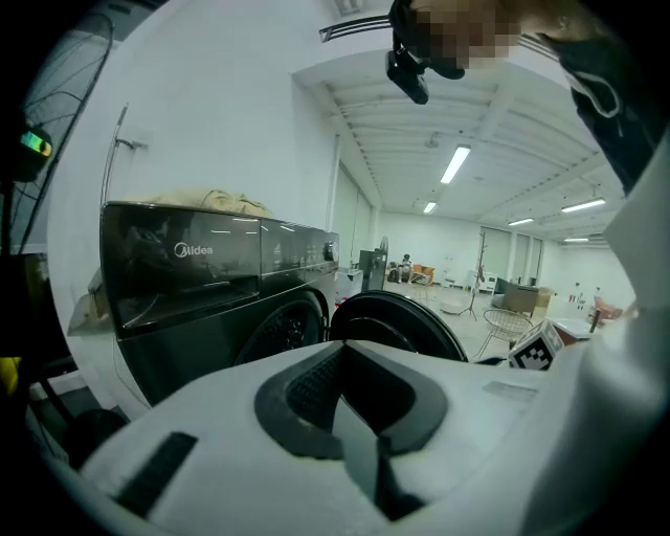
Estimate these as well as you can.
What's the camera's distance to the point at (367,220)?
Seen from the camera, the point at (367,220) lies at a depth of 495.6 cm.
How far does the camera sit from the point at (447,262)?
The point at (447,262) has a depth from the camera of 470.4 cm.
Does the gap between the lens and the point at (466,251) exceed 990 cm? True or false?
false
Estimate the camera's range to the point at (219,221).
From the viewpoint of this photo, the point at (219,221) is 16.7 cm away.
